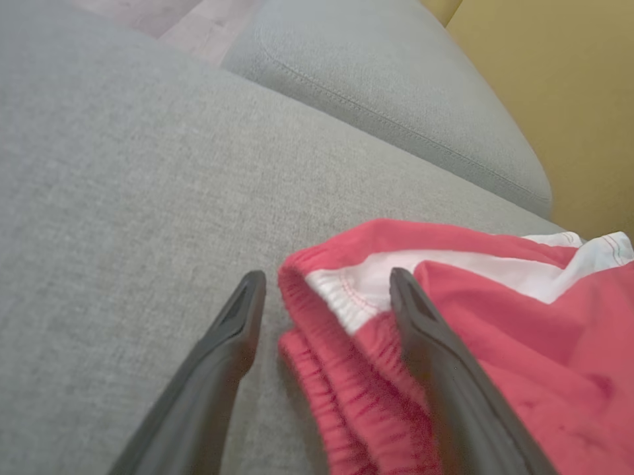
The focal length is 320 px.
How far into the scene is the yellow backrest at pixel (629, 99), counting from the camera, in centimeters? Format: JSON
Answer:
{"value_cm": 51.2}
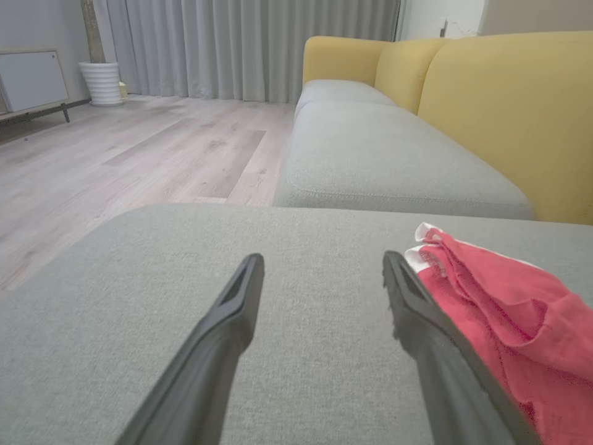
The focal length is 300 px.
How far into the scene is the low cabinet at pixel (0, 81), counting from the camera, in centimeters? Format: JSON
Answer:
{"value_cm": 182.7}
